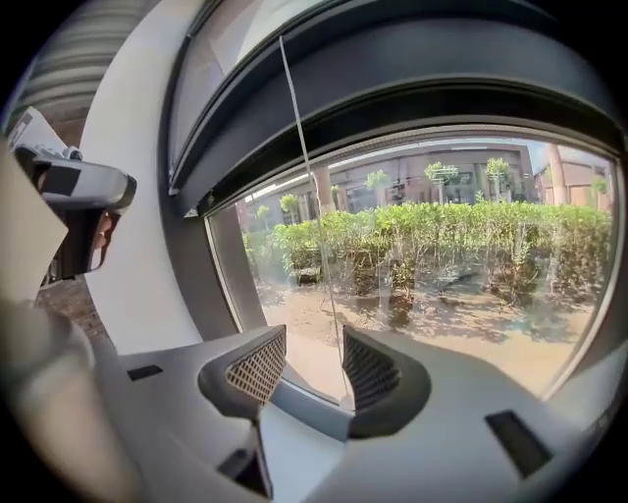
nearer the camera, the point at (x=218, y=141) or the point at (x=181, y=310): The point at (x=218, y=141)
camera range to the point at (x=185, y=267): 34.4 cm
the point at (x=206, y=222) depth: 37.9 cm
